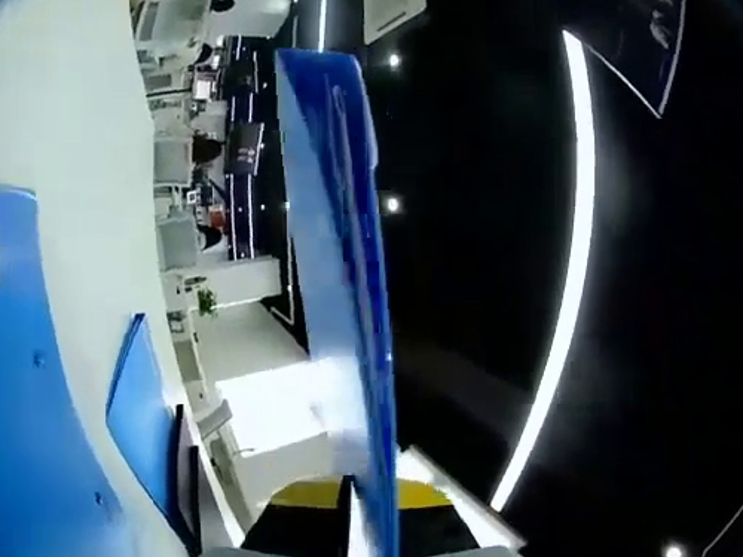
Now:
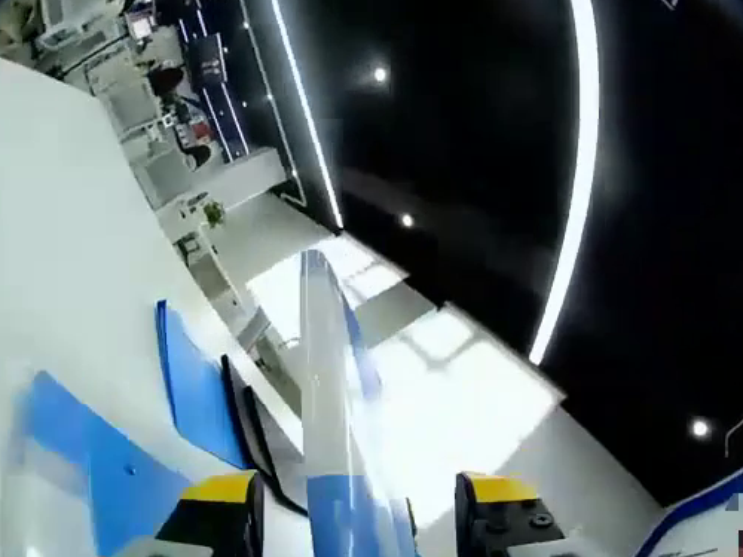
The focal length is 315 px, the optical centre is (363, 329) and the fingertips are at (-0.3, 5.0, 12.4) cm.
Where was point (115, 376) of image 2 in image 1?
[77, 307]
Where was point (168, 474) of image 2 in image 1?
[73, 426]
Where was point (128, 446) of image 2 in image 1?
[52, 342]
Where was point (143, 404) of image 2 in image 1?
[85, 350]
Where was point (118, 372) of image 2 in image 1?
[81, 310]
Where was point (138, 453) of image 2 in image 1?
[55, 358]
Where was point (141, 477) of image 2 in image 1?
[42, 375]
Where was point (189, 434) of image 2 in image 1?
[118, 440]
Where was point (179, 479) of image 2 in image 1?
[86, 448]
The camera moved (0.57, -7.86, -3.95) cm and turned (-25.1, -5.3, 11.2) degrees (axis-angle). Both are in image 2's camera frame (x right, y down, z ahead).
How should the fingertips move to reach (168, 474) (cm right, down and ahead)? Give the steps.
Same point in image 1: (73, 426)
Lens distortion: large, but it has little effect on this depth
Corrected for the turn = (73, 426) rotated by (25.1, 5.3, -11.2) degrees = (147, 328)
Shift in y = 328 - 474 = -146 px
Pixels from centre = 328 - 329 = -1 px
Depth = (focal length * move down - pixels from centre * move ahead) / shift = (315 * (-7.86) - (-1) * (-3.95)) / (-146) = (-2475.9 - 3.95) / (-146) = -2479.85 / (-146) = 17.0 cm
Right of the camera: about -13.5 cm
Down from the camera: about 10.1 cm
Offset = (right, down, depth) - fingertips = (-13.5, 10.1, 17.0) - (-0.3, 5.0, 12.4) = (-13.2, 5.1, 4.6) cm
Is that point where the fingertips would close? no
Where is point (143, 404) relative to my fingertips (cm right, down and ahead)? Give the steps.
Same point in image 1: (85, 350)
Lens distortion: too large to triangulate
Estimated depth: about 23.5 cm
Right of the camera: about -20.5 cm
Down from the camera: about 7.0 cm
Offset = (right, down, depth) - fingertips = (-20.5, 7.0, 23.5) - (-0.3, 5.0, 12.4) = (-20.2, 2.0, 11.1) cm
Is that point where the fingertips would close? no
